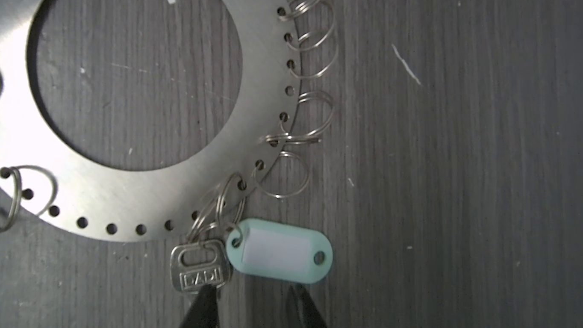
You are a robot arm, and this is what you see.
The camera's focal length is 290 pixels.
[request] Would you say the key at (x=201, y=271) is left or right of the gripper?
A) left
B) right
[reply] A) left
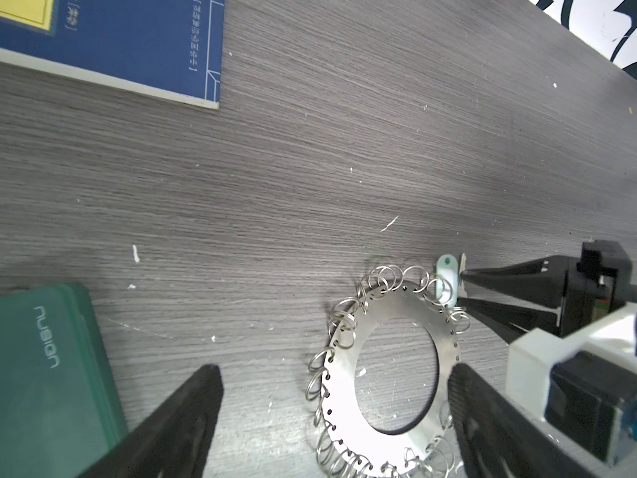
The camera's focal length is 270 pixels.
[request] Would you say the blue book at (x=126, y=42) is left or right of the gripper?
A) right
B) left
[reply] B) left
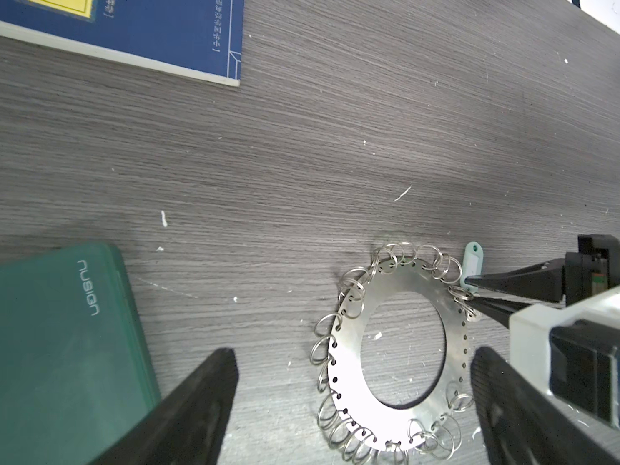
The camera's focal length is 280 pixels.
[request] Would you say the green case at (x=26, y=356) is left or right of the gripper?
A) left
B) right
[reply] A) left
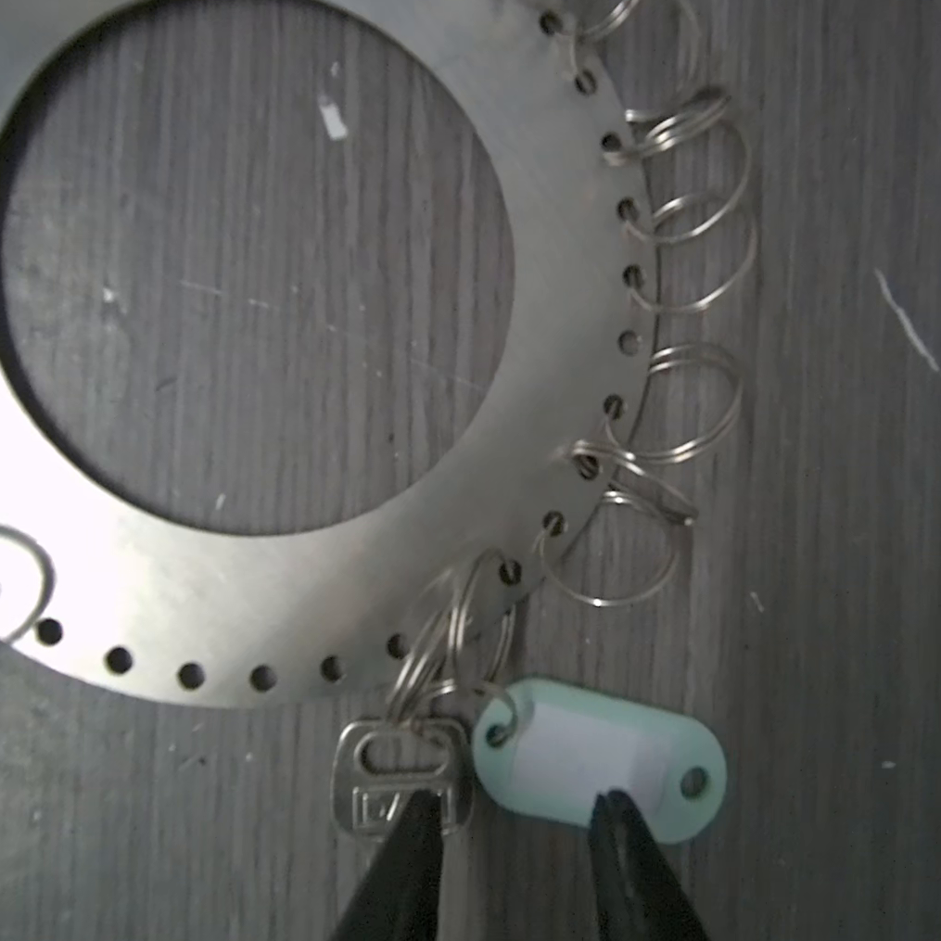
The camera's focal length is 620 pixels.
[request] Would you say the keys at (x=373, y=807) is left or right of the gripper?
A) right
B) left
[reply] B) left
